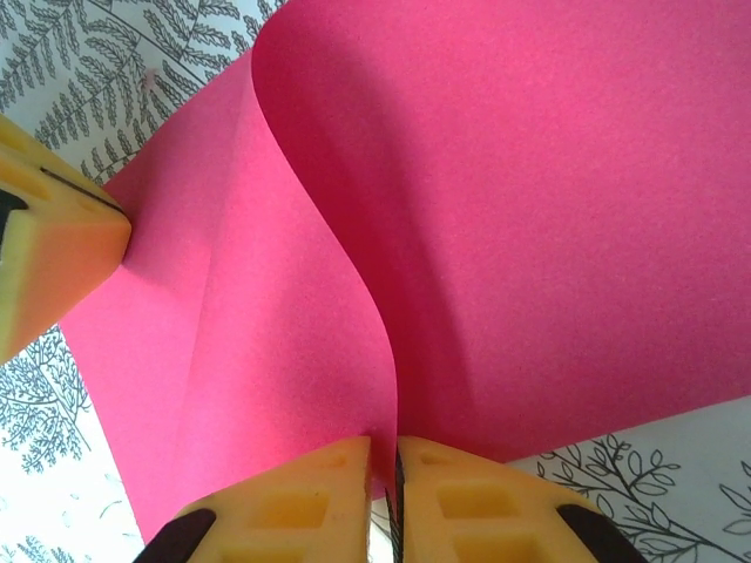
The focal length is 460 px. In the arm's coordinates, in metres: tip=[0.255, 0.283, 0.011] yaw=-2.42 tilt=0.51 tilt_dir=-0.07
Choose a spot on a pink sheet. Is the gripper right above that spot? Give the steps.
Pink sheet: at (465, 214)
Going straight down, the gripper lands at: (385, 455)
Gap right in the image ≈ 0.017 m
Gap up in the image ≈ 0.048 m
Image right, in the arm's axes = (cos(yaw), sin(yaw)) = (cos(-2.42), sin(-2.42)) = (-0.751, -0.661)
Image up, in the arm's axes = (-sin(yaw), cos(yaw)) = (0.661, -0.751)
Move = gap right · image right + gap up · image up = 0.017 · (-0.751, -0.661) + 0.048 · (0.661, -0.751) = (0.019, -0.047) m
Target = tip + move = (0.255, 0.283) + (0.019, -0.047) = (0.274, 0.236) m
Distance to move = √(0.019² + (-0.047)²) = 0.051 m
Lined up (within 0.02 m)? 0.051 ≥ 0.02, so no
